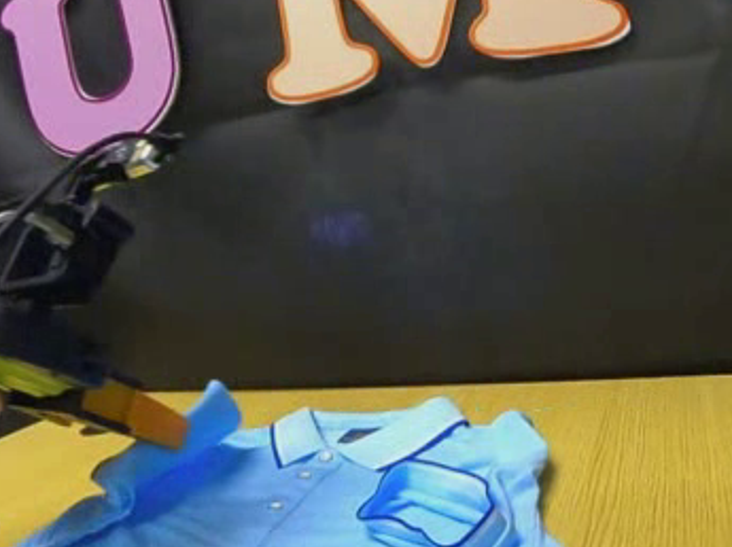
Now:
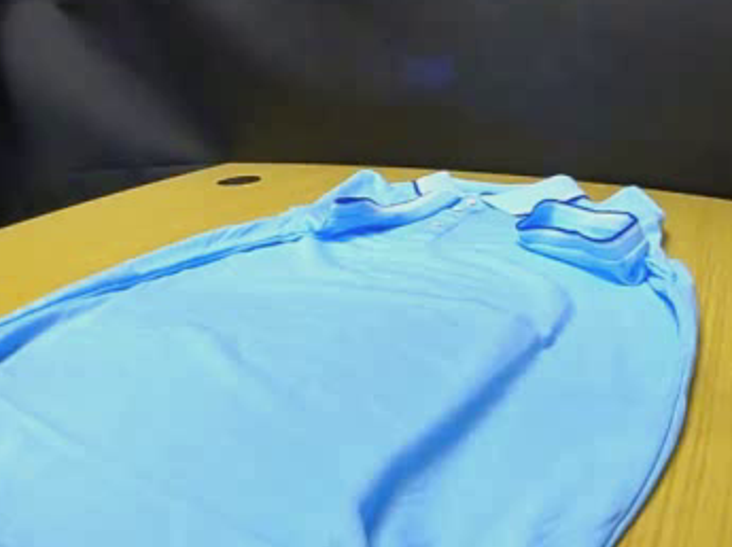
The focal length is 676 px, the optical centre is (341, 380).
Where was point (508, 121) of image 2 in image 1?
[380, 328]
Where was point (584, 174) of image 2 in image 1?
[471, 379]
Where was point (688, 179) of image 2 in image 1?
[590, 363]
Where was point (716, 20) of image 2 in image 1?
[596, 161]
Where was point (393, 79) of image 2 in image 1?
[247, 288]
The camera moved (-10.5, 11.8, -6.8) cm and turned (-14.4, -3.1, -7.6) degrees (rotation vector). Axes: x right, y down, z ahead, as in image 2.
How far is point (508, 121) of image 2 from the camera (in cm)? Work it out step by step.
Same point in image 1: (380, 328)
Lens distortion: too large to triangulate
Depth ≈ 75.0 cm
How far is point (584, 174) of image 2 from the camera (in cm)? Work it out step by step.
Same point in image 1: (471, 379)
Lens distortion: too large to triangulate
Depth ≈ 74.2 cm
